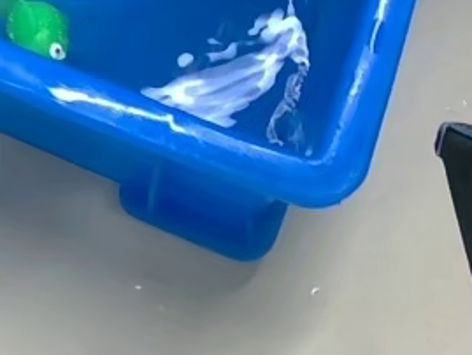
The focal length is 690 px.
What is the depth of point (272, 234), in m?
0.202
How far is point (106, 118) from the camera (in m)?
0.132
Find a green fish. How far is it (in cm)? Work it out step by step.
Pixel: (28, 14)
Edges: (8, 14), (67, 38)
Apparent size = sqrt((67 - 8)^2 + (38 - 14)^2) = 64 px
Physical size ≈ 1.9 cm
Distance = focal length * physical size / apparent size = 690 * 1.9 / 64 = 20.5 cm
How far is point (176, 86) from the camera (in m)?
0.204
